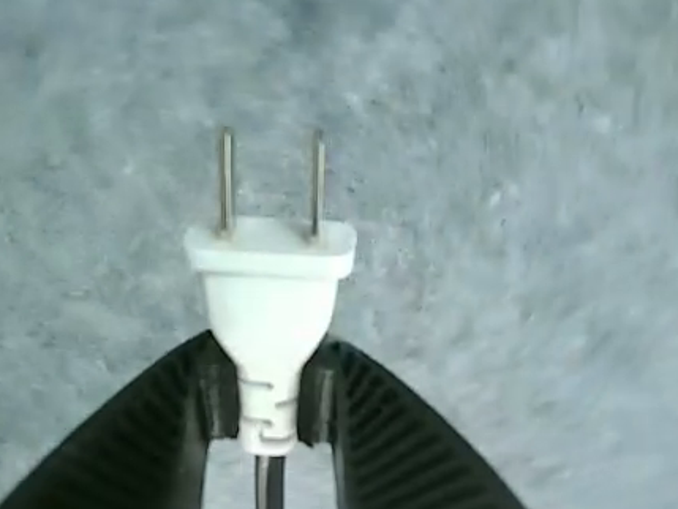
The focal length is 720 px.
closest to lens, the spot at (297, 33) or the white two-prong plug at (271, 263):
The white two-prong plug at (271, 263).
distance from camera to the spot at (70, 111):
18.9 cm.
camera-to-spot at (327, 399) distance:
11.9 cm.
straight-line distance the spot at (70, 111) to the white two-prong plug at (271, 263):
10.4 cm.
